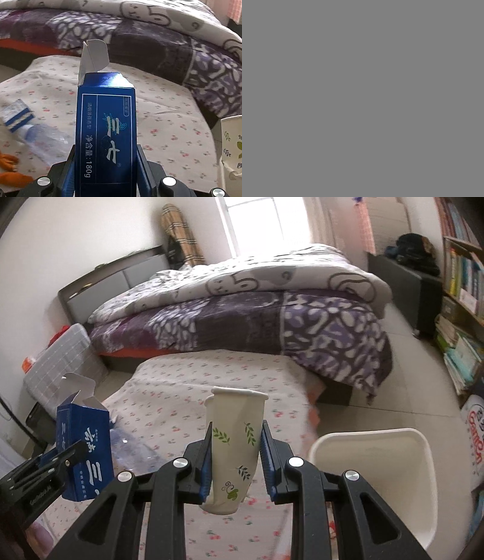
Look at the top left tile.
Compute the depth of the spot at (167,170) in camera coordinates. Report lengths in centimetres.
Approximately 27.9 centimetres.
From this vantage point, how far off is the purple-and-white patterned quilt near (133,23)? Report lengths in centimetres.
Maybe 59.5 centimetres.
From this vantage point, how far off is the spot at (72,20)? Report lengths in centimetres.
About 59.4 centimetres from the camera.
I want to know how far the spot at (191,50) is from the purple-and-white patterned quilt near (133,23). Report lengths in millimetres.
Looks like 239 millimetres.
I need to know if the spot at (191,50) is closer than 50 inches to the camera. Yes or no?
Yes
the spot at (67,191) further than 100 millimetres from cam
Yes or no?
No
